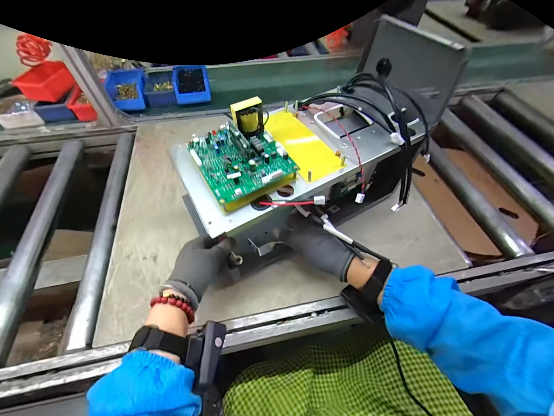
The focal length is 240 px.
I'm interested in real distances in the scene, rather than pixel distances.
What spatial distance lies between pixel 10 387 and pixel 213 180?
439 millimetres

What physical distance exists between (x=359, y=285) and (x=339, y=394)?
30.5 centimetres

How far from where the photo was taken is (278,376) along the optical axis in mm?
510

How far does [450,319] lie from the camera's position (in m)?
0.288

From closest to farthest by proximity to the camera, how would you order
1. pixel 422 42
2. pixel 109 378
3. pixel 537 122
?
pixel 109 378 < pixel 422 42 < pixel 537 122

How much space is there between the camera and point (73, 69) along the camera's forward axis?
0.586 metres

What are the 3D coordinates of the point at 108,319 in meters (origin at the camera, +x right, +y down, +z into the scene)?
(-0.291, 0.192, 0.417)

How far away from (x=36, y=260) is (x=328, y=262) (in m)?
0.613

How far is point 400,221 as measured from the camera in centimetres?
55.1

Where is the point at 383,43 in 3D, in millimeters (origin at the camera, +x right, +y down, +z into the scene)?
(194, -300, 442)

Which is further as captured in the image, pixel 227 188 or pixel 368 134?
pixel 368 134

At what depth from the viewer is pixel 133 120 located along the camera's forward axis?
0.744 m

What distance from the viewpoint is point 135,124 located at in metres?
0.730

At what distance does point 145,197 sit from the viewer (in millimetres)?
566

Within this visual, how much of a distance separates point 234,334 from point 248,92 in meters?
0.764

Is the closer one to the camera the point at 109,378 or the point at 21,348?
the point at 109,378

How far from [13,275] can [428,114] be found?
2.739ft

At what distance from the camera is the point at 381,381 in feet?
1.612

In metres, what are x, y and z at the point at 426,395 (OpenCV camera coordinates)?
(0.274, 0.345, 0.443)

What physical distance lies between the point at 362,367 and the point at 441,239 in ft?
1.089

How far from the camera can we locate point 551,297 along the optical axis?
466 mm

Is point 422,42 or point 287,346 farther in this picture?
point 287,346

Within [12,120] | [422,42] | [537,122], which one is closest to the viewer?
[422,42]
